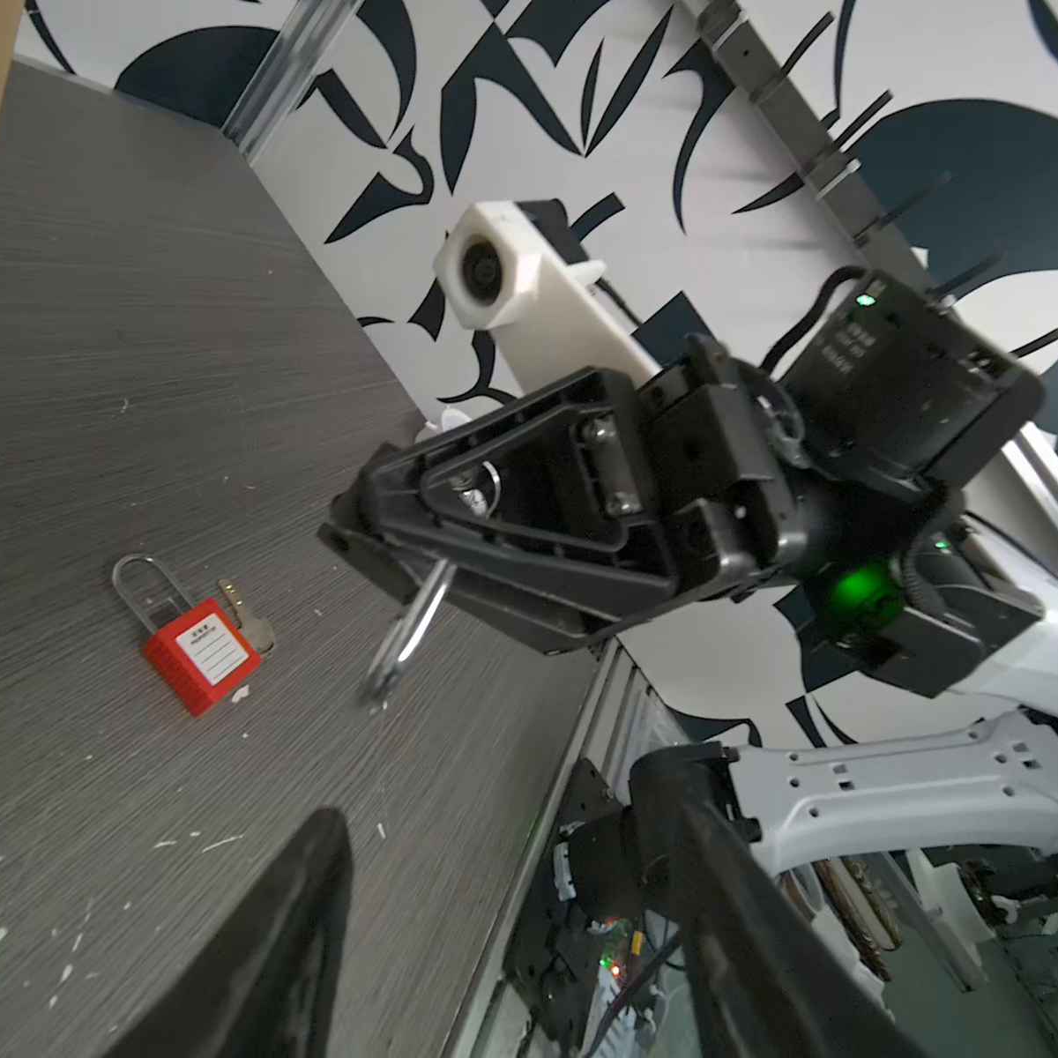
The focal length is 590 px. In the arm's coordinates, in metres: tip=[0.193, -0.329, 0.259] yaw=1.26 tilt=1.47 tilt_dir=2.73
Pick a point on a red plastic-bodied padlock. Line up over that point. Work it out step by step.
Red plastic-bodied padlock: at (200, 651)
Spot straight below the gripper: below the picture
Gap right in the picture ≈ -0.011 m
Gap up in the picture ≈ 0.168 m
Picture right, in the arm's axes = (cos(yaw), sin(yaw)) = (cos(1.26), sin(1.26)) = (0.306, 0.952)
Picture up, in the arm's axes = (-sin(yaw), cos(yaw)) = (-0.952, 0.306)
Move = gap right × picture right + gap up × picture up = -0.011 × (0.306, 0.952) + 0.168 × (-0.952, 0.306) = (-0.163, 0.041) m
New position = tip + move = (0.193, -0.329) + (-0.163, 0.041) = (0.030, -0.288) m
Length of the move = √((-0.163)² + 0.041²) = 0.168 m
Lined up to begin with (within 0.02 m)? 0.168 ≥ 0.02, so no
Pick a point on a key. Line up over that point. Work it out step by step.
Key: at (259, 633)
Spot straight below the gripper: below the picture
Gap right in the picture ≈ 0.018 m
Gap up in the picture ≈ 0.212 m
Picture right, in the arm's axes = (cos(yaw), sin(yaw)) = (cos(1.26), sin(1.26)) = (0.306, 0.952)
Picture up, in the arm's axes = (-sin(yaw), cos(yaw)) = (-0.952, 0.306)
Move = gap right × picture right + gap up × picture up = 0.018 × (0.306, 0.952) + 0.212 × (-0.952, 0.306) = (-0.196, 0.082) m
New position = tip + move = (0.193, -0.329) + (-0.196, 0.082) = (-0.003, -0.247) m
Length of the move = √((-0.196)² + 0.082²) = 0.212 m
Lined up to begin with (within 0.02 m)? 0.212 ≥ 0.02, so no
